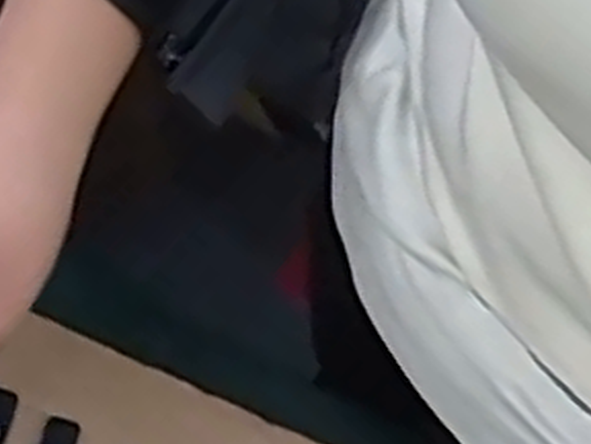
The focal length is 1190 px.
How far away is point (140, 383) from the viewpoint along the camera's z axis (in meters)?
0.546

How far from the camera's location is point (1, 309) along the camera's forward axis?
0.446 metres

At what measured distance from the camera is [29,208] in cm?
44.0

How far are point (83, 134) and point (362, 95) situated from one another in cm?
11.3

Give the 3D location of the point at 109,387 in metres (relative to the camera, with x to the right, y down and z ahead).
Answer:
(-0.086, 0.076, 0.542)

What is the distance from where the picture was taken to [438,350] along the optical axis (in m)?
0.469

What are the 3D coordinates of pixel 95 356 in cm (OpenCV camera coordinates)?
(-9.4, 6.3, 54.9)

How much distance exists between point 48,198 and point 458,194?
0.155 m

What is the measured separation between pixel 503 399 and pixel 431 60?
5.14 inches

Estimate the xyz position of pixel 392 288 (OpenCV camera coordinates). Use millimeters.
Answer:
(40, 27, 490)

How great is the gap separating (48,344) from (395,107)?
203 mm

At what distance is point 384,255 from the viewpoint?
0.484 m

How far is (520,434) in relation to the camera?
448mm

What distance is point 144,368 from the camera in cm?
55.0

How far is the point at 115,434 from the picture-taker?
1.738 ft

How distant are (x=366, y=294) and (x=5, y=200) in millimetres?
173

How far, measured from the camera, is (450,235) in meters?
0.404
